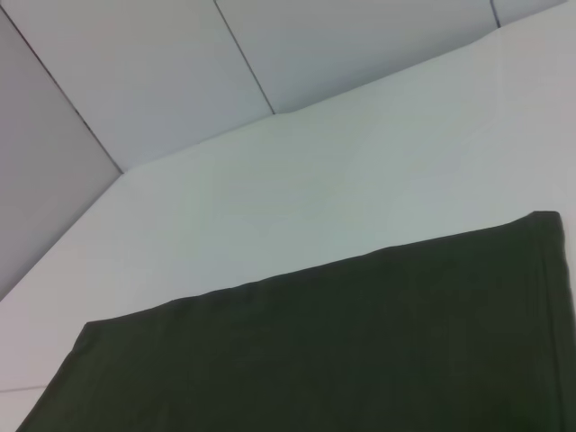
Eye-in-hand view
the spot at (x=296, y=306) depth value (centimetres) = 48.1
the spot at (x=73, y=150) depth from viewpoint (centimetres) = 108.9
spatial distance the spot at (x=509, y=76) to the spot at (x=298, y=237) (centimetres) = 32.4
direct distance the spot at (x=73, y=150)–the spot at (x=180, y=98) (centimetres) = 25.0
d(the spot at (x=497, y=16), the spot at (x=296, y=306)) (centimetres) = 55.5
